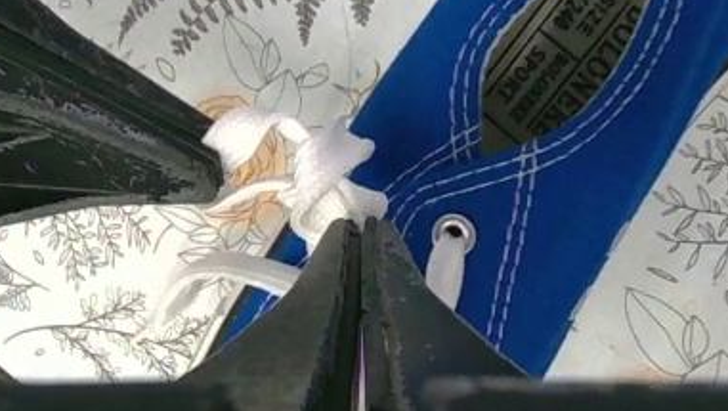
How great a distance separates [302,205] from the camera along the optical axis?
162 mm

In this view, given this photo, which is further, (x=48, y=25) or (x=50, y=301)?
(x=50, y=301)

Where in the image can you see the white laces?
[297, 161]

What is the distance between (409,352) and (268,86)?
0.572 feet

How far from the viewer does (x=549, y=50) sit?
203 millimetres

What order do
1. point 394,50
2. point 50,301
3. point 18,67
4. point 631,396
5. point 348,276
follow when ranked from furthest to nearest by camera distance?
1. point 50,301
2. point 394,50
3. point 18,67
4. point 348,276
5. point 631,396

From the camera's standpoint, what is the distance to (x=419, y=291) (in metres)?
0.108

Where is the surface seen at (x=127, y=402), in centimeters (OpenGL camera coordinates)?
(-1.0, -0.8, -3.5)

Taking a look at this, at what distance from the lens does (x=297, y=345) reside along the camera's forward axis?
0.090 meters

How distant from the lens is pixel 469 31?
0.169 meters

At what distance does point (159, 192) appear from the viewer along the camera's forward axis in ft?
0.602

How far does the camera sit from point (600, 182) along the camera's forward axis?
165 mm

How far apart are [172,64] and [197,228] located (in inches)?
2.10

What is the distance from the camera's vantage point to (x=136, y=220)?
0.275 meters

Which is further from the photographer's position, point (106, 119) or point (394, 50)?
point (394, 50)

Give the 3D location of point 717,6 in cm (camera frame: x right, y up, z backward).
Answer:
(6.6, 3.7, -15.2)

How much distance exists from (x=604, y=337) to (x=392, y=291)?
13.3cm

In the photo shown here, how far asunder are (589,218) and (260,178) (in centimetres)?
7.0
